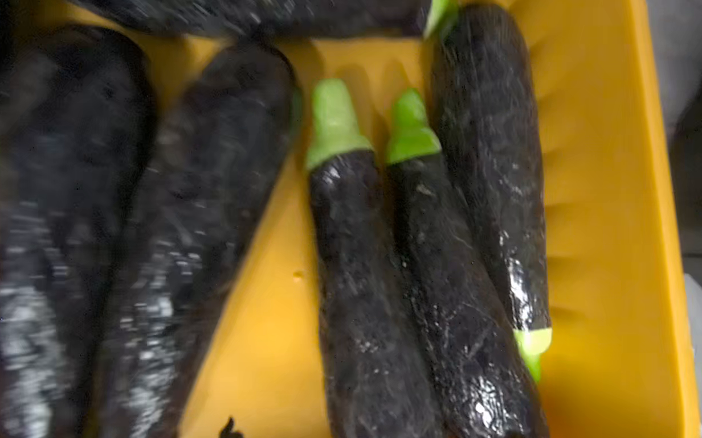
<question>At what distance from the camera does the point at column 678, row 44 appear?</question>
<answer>Roughly 0.234 m</answer>
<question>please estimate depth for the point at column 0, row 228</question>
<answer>Roughly 0.109 m</answer>
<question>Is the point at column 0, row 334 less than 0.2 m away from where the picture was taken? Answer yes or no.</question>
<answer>Yes</answer>
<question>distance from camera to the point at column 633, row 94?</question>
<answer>Roughly 0.131 m</answer>
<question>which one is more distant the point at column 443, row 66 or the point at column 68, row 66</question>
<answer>The point at column 443, row 66</answer>
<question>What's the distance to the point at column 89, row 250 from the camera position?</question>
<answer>Roughly 0.117 m</answer>
